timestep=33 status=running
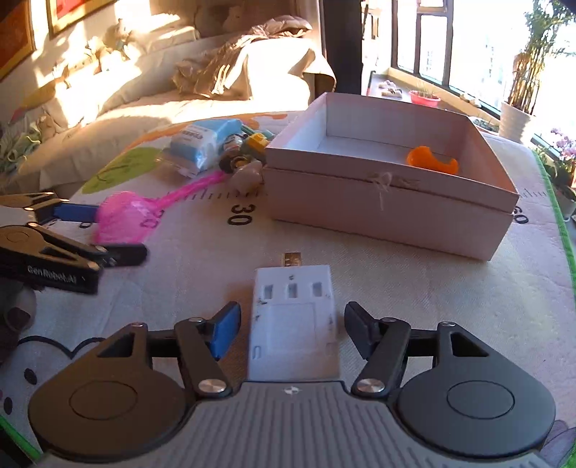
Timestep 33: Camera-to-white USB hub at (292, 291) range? Maybe 0.140 meters.
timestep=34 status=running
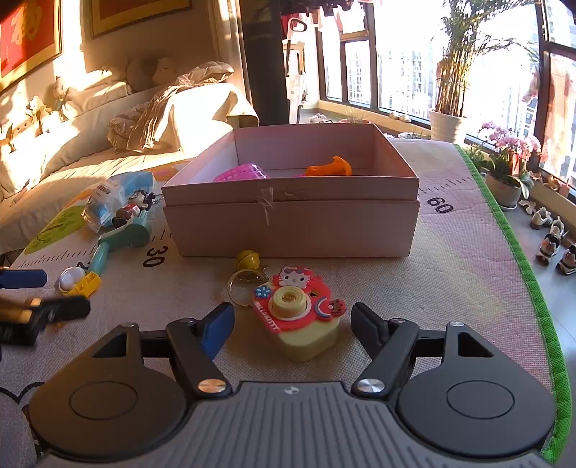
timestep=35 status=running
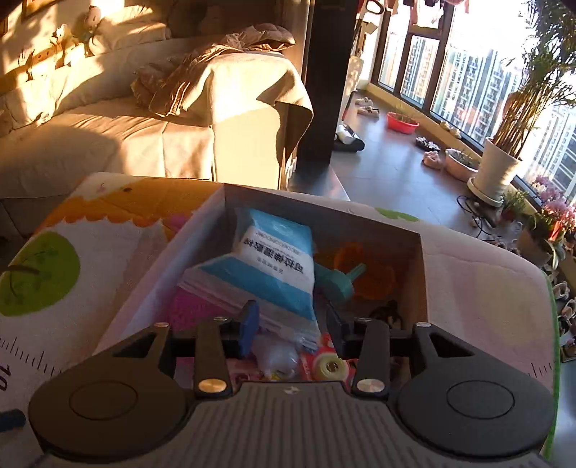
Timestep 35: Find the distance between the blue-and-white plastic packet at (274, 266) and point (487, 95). 2.727 meters or so.
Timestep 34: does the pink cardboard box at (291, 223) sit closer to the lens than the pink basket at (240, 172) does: yes
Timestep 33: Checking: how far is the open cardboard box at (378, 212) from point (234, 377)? It's about 0.150 meters.
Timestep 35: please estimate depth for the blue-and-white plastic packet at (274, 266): Its depth is about 0.181 meters.
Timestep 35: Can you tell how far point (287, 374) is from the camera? The depth is 0.155 meters.
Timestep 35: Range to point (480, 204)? Maybe 1.519 meters.
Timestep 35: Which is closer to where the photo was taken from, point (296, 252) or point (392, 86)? The nearer one is point (296, 252).
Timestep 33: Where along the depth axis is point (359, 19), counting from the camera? Looks like 1.047 meters.
